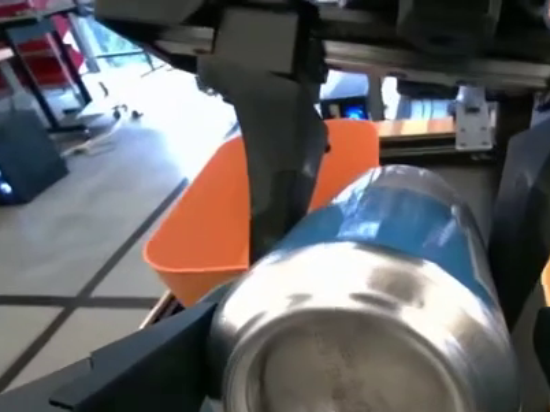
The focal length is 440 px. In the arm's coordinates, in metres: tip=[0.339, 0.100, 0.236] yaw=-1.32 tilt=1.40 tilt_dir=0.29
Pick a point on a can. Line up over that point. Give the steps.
Can: pixel (364, 367)
Spot straight below the gripper: (380, 327)
Offset right in the image ≈ -0.003 m
Offset up in the image ≈ -0.025 m
Image right, in the arm's axes = (cos(yaw), sin(yaw)) = (cos(-1.32), sin(-1.32)) = (0.248, -0.969)
Image up, in the arm's axes = (-sin(yaw), cos(yaw)) = (0.969, 0.248)
Move = offset right * image right + offset up * image up = -0.003 * (0.248, -0.969) + (-0.025) * (0.969, 0.248) = (-0.025, -0.003) m
Target = tip + move = (0.339, 0.100) + (-0.025, -0.003) = (0.314, 0.097) m
Distance to move = sqrt((-0.025)^2 + (-0.003)^2) = 0.025 m
Lined up already (within 0.02 m)? 0.025 >= 0.02, so no
